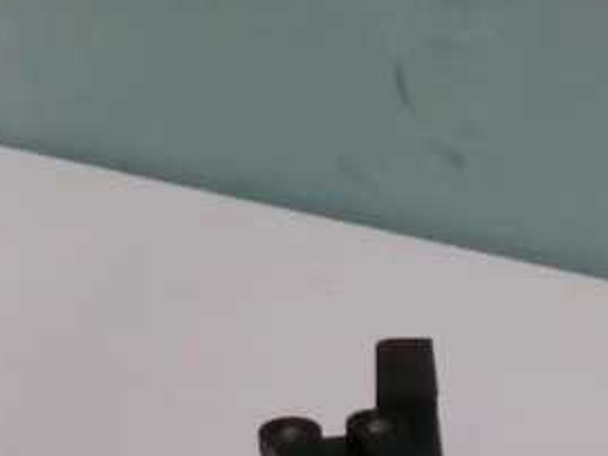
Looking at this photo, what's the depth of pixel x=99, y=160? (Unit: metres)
0.488m.

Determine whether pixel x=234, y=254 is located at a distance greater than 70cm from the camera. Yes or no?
No.

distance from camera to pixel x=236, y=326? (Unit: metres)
0.375m.

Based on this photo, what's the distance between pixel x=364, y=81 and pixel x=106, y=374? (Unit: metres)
0.116m.

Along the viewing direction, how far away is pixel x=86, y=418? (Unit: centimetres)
34.2cm.

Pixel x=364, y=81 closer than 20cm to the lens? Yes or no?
No.

